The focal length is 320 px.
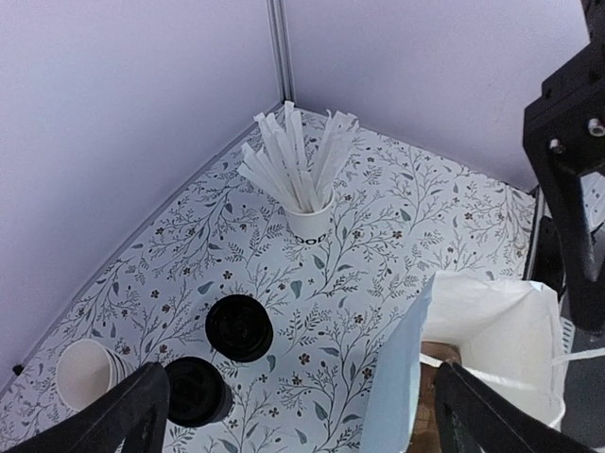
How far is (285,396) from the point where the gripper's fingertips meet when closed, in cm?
38.3

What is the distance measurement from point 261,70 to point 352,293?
605 mm

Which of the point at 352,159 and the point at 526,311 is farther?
the point at 352,159

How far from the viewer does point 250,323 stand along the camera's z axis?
0.43 meters

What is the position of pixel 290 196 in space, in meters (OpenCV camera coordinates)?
(-0.013, -0.038, 0.478)

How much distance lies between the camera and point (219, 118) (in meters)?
0.73

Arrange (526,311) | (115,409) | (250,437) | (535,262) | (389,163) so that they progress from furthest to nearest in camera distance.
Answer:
1. (389,163)
2. (535,262)
3. (250,437)
4. (526,311)
5. (115,409)

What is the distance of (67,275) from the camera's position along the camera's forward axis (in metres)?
0.52

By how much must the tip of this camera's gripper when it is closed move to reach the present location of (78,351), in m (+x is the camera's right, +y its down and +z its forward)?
(-0.268, 0.105, 0.212)

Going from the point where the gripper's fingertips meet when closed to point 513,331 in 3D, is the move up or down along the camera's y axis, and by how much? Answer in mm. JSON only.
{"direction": "down", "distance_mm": 62}

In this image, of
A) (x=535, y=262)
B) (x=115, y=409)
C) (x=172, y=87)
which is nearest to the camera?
(x=115, y=409)

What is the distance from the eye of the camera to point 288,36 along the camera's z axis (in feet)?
2.48

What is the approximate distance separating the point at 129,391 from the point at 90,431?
0.02m

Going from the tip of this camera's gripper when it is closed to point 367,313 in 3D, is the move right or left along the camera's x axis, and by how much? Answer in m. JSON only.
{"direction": "right", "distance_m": 0.106}

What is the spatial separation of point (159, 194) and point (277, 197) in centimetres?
34.3

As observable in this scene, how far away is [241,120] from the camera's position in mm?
798

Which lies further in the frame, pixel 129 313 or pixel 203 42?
pixel 203 42

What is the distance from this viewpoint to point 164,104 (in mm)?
582

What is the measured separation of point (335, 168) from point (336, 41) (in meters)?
0.44

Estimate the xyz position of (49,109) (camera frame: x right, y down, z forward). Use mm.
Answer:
(-397, -178, 384)

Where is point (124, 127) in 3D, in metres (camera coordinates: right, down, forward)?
(-0.328, -0.176, 0.525)

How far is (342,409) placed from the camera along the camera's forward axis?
40.1 centimetres

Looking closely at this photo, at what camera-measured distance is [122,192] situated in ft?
1.90

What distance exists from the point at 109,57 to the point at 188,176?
343 mm

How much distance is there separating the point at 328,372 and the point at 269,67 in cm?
74.3

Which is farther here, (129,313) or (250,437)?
(129,313)

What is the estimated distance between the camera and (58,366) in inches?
11.18
